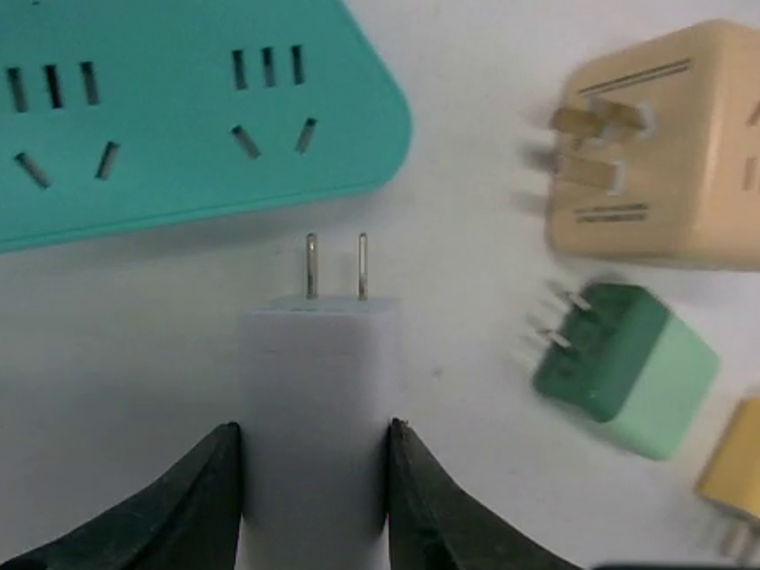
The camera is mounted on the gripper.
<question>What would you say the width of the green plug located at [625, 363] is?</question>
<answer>1.9 inches</answer>
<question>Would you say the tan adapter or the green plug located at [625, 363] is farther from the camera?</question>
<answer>the green plug</answer>
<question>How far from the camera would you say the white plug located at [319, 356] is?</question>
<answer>5.2 inches</answer>
